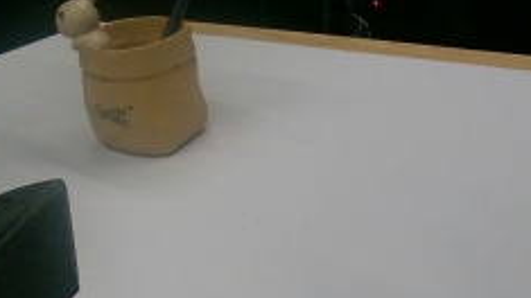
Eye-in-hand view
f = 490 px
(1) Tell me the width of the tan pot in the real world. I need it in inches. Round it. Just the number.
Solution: 3
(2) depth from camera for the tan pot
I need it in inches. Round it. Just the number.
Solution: 12
